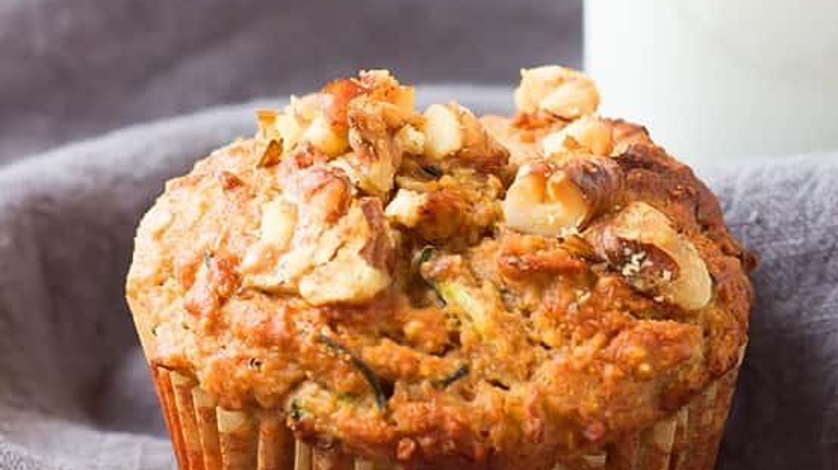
### Who's closer to the camera, the muffin at <440, 375> or the surface at <74, 191>? Use a full sentence.
The muffin at <440, 375> and the surface at <74, 191> differ in depth, and the closer of them is the muffin at <440, 375>.

### What is the depth value of the chopped walnut at <654, 254>? Use a full sentence.
The estimated depth of the chopped walnut at <654, 254> from the camera is 0.41 m.

### Please compare the surface at <47, 108> and the surface at <646, 358> and say which is nearer to the camera. Use a full sentence.
In the depth comparison of the surface at <47, 108> and the surface at <646, 358>, the closer one is the surface at <646, 358>.

### depth of the surface at <769, 97>
Tell me briefly.
The depth at the surface at <769, 97> is 0.47 m.

### So how far is the muffin at <440, 375> from the surface at <47, 108>? Use a full sentence.
The direct distance between the muffin at <440, 375> and the surface at <47, 108> works out to 0.14 m.

### What is the distance between the chopped walnut at <654, 254> and the surface at <769, 97>, measured point to point? Use a full sentence.
The Euclidean distance from the chopped walnut at <654, 254> to the surface at <769, 97> measures 0.06 m.

### how far apart the surface at <646, 358> and the surface at <74, 191>
Reply in plain English.
Straight-line distance, the surface at <646, 358> to the surface at <74, 191>: 0.10 m.

